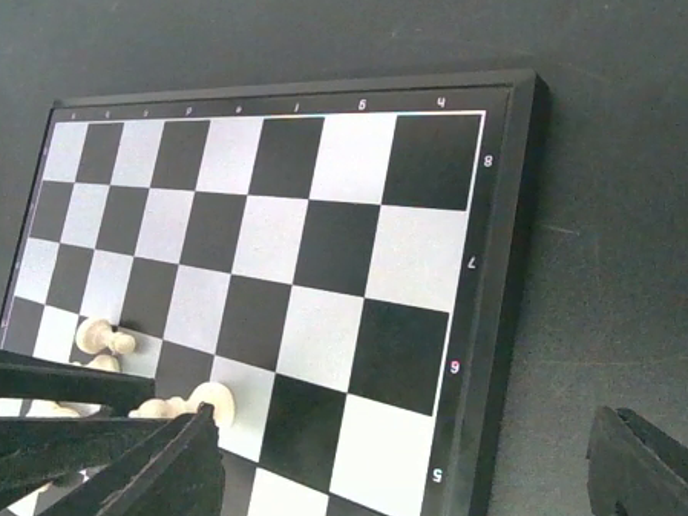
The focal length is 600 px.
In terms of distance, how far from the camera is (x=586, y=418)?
168 millimetres

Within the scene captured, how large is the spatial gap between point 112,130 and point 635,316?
25.3 centimetres

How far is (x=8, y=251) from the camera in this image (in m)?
0.373

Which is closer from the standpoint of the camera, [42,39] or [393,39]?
[393,39]

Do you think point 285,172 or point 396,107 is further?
point 285,172

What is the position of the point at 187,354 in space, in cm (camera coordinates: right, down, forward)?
(-6.1, 3.8, 24.3)

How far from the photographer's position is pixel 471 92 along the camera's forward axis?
0.188 meters

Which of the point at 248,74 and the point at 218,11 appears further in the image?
the point at 218,11

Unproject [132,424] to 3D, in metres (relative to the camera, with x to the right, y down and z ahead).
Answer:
(-0.061, 0.048, 0.180)

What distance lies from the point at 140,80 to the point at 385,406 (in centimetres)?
23.0

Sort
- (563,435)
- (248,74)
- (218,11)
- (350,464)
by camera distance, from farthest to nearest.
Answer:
(218,11), (248,74), (350,464), (563,435)

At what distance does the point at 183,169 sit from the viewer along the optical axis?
0.265 m

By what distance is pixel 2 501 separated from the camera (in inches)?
7.61

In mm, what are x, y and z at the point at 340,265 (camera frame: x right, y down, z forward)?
(-1, 2, 207)

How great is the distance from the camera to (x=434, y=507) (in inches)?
6.85

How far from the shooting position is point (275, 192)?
0.230 metres

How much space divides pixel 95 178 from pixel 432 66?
7.09 inches

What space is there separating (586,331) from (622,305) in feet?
0.042

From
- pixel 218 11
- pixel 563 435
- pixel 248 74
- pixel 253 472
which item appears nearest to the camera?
pixel 563 435

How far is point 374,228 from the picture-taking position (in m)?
0.201

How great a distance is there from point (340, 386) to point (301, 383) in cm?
1.7

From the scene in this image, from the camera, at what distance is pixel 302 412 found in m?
0.206

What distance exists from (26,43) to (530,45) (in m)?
0.357
